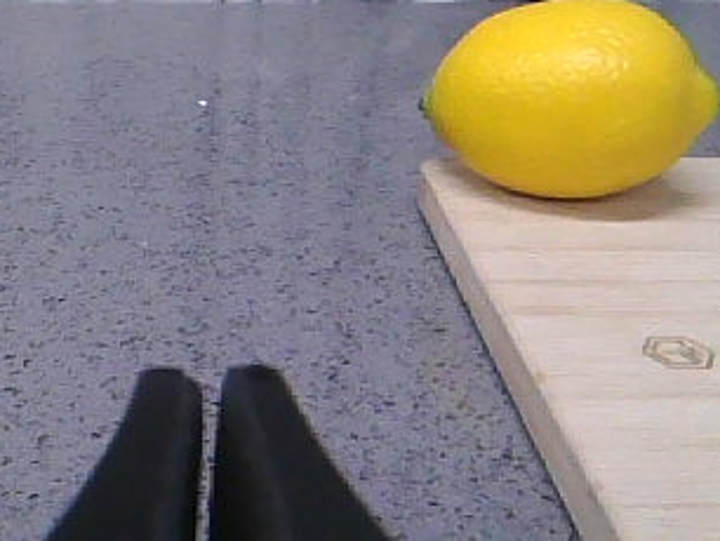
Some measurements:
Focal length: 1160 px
Looking through the camera, the spot at x=156, y=537 is about 82 mm away.
The estimated distance from the spot at x=620, y=250 to the spot at x=156, y=537 is 303 mm.
The depth at the spot at x=587, y=356 is 312 mm.
The straight-line distance between the spot at x=137, y=339 and the spot at x=34, y=229 is 87 mm.
The distance from the camera to the spot at x=137, y=339 is 340 mm.
In this image, the depth of the spot at x=436, y=351 is roughly 344 mm.
Straight-line distance, the spot at x=436, y=351 to the spot at x=372, y=412: 38 mm.
Seen from the camera, the spot at x=34, y=229 lies at a depth of 402 mm.
